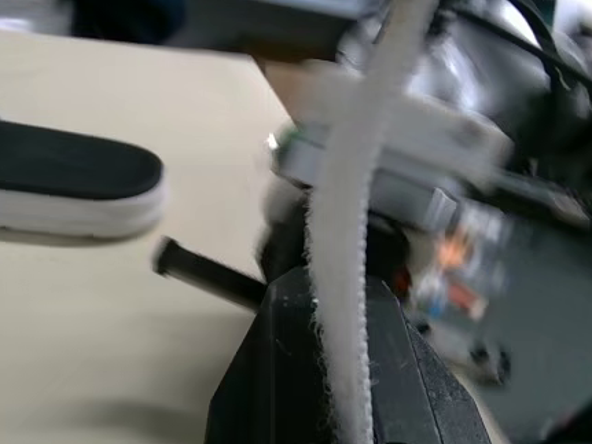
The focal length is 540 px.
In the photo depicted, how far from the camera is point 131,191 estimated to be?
303 millimetres

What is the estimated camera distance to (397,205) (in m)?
0.153

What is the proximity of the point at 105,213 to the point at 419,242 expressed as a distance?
200 millimetres

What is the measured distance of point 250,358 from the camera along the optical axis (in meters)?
0.067

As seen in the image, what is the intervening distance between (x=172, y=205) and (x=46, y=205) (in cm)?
8.1

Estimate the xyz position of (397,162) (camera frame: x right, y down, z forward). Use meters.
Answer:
(0.027, -0.016, 0.145)

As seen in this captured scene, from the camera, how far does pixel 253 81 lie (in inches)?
25.17

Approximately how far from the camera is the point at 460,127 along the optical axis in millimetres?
142

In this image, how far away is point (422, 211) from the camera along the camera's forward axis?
15.2 centimetres

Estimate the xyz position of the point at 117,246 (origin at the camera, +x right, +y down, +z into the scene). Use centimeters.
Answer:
(-10.2, 1.4, 30.4)

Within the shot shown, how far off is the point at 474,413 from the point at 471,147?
9.1 centimetres

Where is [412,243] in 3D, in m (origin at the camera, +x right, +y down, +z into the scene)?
(0.035, 0.007, 0.162)

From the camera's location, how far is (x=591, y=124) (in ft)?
0.926

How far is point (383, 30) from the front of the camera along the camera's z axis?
0.244 ft

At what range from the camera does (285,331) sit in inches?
2.71
